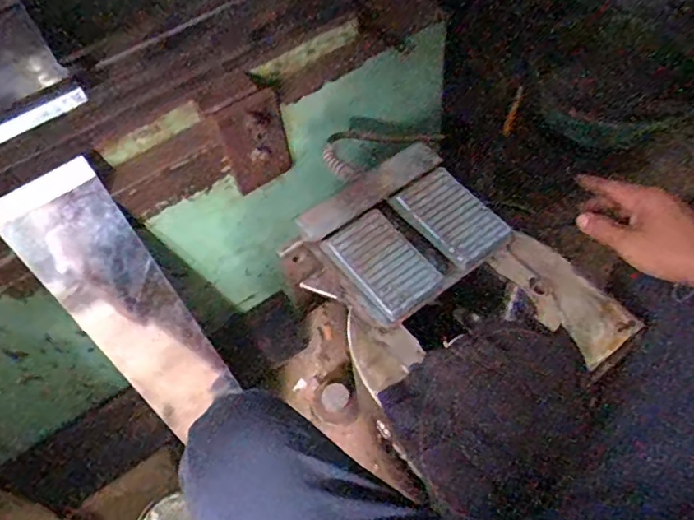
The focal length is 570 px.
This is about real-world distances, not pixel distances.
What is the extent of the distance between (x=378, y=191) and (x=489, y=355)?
0.20m

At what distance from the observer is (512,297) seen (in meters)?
0.55

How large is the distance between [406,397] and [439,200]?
20.0 centimetres

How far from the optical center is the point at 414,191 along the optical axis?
58.2 cm

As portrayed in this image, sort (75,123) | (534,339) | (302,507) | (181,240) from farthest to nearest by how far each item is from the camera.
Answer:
(181,240)
(75,123)
(534,339)
(302,507)

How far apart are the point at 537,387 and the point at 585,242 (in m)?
0.15

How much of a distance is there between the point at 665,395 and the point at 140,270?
0.56 meters

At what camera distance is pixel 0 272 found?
2.187 ft

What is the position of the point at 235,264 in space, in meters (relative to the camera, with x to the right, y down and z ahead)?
(-0.165, 0.007, 0.848)

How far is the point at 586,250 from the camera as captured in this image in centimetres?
55.2

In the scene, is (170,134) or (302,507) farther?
(170,134)

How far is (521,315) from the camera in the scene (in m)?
0.54

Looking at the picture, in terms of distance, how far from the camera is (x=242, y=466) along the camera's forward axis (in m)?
0.48

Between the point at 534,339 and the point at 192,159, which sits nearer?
the point at 534,339

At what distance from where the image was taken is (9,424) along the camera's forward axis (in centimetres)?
72.9

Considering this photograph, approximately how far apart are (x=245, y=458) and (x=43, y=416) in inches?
16.50

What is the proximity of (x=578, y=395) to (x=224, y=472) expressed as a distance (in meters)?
0.32

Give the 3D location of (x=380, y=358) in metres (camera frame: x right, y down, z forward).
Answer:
(0.031, 0.090, 0.526)

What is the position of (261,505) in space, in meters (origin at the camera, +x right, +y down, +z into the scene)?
(-0.071, 0.203, 0.472)

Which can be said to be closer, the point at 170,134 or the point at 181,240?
the point at 170,134

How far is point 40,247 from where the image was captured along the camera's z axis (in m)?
0.62

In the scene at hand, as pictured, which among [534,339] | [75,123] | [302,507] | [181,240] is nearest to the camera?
[302,507]

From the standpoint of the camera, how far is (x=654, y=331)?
1.700 feet
